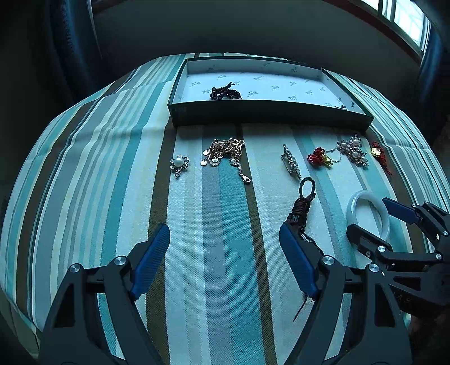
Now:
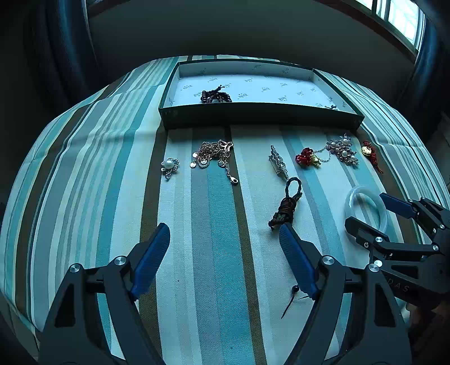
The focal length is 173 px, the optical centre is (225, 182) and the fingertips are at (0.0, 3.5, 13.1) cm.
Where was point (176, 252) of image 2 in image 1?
[186, 252]
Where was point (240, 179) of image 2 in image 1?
[252, 178]
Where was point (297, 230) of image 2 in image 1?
[309, 231]
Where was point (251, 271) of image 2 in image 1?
[264, 274]
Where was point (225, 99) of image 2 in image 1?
[236, 96]
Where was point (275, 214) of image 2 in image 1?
[289, 215]
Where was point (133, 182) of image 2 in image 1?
[140, 179]
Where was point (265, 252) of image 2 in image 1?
[279, 254]
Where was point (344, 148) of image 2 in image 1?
[354, 148]
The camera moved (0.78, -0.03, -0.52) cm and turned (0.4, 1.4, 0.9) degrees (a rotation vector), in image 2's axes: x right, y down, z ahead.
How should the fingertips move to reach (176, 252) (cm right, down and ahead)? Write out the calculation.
Match in image 1: (186, 252)
Lens distortion: small
Without the rotation = (186, 252) rotated by (-0.4, -1.4, -0.9) degrees = (183, 254)
Shift in x = 183 - 176 = 7 px, too small to triangulate
Estimated depth: about 13.6 cm
Right of the camera: about -4.2 cm
Down from the camera: about 6.0 cm
Offset = (right, down, depth) - fingertips = (-4.2, 6.0, 13.6) - (0.0, 3.5, 13.1) = (-4.2, 2.5, 0.5) cm
Would closing now pinch that exact spot? no
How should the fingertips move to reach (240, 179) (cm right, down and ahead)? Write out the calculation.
Match in image 1: (252, 178)
Lens distortion: small
Without the rotation = (252, 178) rotated by (-0.4, -1.4, -0.9) degrees = (248, 179)
Shift in x = 248 - 240 = 8 px, too small to triangulate
Estimated depth: about 17.9 cm
Right of the camera = (x - centre x) * depth / focal length = (240 - 225) * 17.9 / 173 = 1.6 cm
Down from the camera = (y - centre y) * depth / focal length = (179 - 182) * 17.9 / 173 = -0.3 cm
Offset = (right, down, depth) - fingertips = (1.6, -0.3, 17.9) - (0.0, 3.5, 13.1) = (1.6, -3.8, 4.8) cm
Would closing now pinch that exact spot? no
